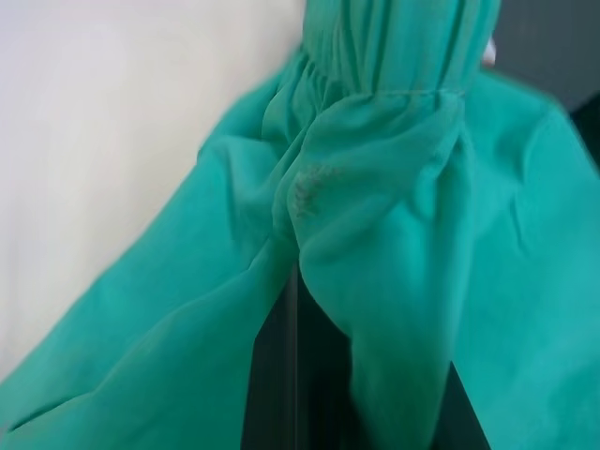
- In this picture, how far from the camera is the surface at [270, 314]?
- 6.6 centimeters
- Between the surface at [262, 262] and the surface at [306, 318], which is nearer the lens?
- The surface at [306, 318]
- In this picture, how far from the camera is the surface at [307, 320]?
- 6.4 centimeters
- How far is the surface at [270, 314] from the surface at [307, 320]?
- 0.7 centimeters
